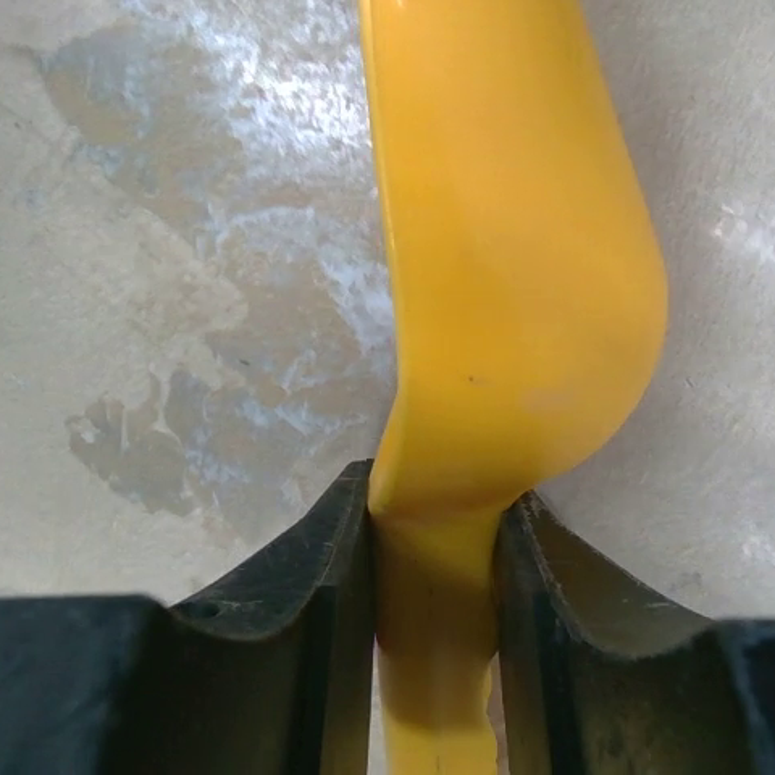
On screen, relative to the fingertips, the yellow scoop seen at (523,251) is higher.
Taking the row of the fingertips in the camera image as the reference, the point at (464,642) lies below it.
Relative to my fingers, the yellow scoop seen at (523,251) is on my right.
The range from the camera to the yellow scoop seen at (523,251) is 4 inches.
